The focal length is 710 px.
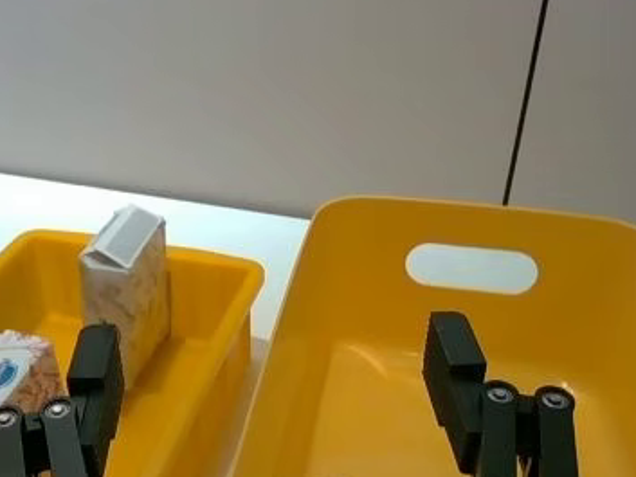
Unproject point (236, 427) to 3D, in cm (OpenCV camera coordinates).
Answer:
(-5.1, 11.8, 43.5)

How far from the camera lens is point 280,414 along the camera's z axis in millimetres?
381

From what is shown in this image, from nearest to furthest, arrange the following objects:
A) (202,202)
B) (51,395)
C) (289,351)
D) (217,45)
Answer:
(51,395) < (289,351) < (217,45) < (202,202)

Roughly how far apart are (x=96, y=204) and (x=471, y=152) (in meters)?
0.354

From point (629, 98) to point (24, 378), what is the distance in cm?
46.3

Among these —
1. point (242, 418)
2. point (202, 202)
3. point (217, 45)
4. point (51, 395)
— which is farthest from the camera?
point (202, 202)

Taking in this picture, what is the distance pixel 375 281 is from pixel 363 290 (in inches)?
0.43

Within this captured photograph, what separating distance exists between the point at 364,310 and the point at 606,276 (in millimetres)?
151

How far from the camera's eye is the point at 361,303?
19.13 inches

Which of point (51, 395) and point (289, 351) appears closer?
point (51, 395)

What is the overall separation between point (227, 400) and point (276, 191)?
27.3 cm

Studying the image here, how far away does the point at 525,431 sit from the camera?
0.521ft

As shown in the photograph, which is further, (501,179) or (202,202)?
(202,202)

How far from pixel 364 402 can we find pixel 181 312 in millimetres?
140

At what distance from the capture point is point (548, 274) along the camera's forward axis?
0.466 metres

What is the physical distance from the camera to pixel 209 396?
15.32 inches

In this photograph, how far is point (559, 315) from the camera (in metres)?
0.477

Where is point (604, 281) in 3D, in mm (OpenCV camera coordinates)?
(176, 27, 455)

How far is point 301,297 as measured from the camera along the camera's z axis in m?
0.421

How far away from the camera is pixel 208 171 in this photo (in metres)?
0.674

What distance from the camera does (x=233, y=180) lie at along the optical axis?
0.672 m

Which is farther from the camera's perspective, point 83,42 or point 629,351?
point 83,42

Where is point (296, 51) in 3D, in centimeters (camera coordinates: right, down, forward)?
(-1.9, -15.3, 58.8)
